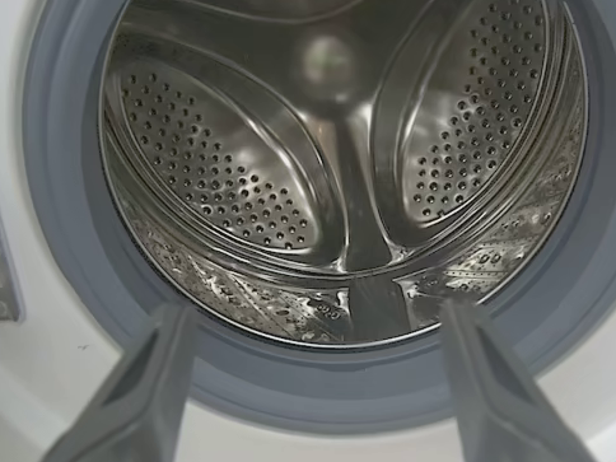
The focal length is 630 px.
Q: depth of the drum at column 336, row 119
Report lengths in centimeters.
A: 71.4cm.
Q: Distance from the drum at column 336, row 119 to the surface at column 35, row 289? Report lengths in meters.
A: 0.427m.
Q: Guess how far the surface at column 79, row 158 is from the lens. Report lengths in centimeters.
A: 33.4cm.
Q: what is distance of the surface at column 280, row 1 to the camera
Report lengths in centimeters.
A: 66.2cm.
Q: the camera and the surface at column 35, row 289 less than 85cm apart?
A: Yep.
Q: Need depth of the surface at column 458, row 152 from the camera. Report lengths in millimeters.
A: 733mm.
